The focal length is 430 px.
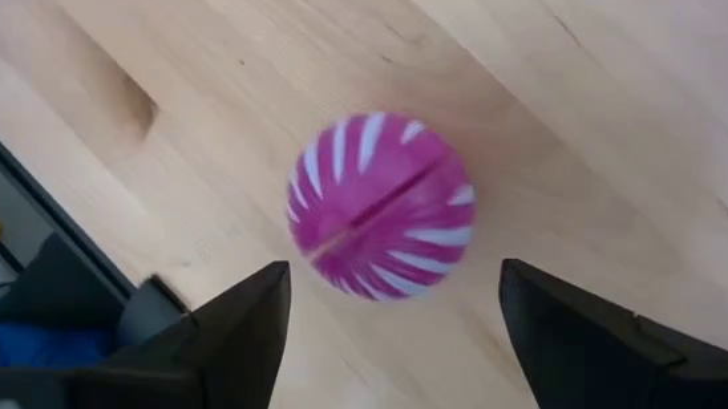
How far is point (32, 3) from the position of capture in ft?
0.611

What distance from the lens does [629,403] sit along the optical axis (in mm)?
64

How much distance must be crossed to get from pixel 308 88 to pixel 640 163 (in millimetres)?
103

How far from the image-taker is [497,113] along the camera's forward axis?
0.128 m

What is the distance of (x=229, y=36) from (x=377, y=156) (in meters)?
0.083

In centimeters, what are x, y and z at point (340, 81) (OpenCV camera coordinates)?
(-0.8, -4.1, 14.3)

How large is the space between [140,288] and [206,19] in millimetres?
134

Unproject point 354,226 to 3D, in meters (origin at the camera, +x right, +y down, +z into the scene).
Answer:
(-0.003, 0.006, 0.111)

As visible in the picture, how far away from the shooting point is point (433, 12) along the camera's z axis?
12.6 cm

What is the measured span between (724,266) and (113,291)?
253mm

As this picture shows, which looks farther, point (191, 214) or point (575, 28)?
point (191, 214)

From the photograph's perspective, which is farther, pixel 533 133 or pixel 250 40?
pixel 250 40

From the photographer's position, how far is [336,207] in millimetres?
112

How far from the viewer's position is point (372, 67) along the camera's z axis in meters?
0.137

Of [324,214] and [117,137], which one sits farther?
[117,137]

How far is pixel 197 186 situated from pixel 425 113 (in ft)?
0.337

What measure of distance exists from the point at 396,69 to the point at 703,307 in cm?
11.1

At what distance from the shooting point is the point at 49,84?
0.198 m

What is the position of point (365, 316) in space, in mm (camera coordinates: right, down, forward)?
(1, 44, 168)

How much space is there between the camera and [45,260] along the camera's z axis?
237 mm

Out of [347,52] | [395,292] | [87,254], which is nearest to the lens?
[395,292]

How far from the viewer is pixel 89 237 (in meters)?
0.219

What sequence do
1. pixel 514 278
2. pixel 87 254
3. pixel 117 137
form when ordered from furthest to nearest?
pixel 87 254 → pixel 117 137 → pixel 514 278
